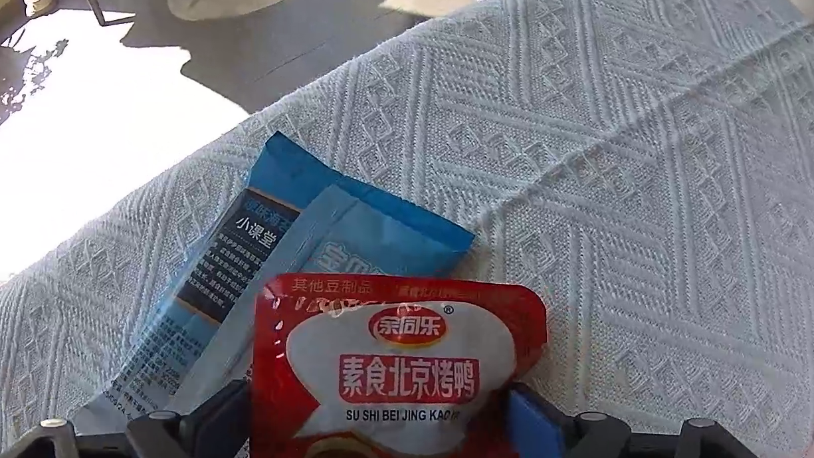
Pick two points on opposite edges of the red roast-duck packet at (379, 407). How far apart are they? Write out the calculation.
Physical size ≈ 6.5 cm
Opposite edges: (253, 404), (501, 411)
Apparent size = √((501 - 253)² + (411 - 404)²) = 248 px
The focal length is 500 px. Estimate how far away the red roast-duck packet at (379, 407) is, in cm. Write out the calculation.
Depth = focal length · physical size / apparent size = 500 · 6.5 / 248 = 13.1 cm
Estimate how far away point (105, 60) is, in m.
1.069
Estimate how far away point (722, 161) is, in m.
0.177
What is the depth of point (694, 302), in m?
0.161
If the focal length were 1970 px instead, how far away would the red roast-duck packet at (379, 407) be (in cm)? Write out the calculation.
Depth = focal length · physical size / apparent size = 1970 · 6.5 / 248 = 51.6 cm
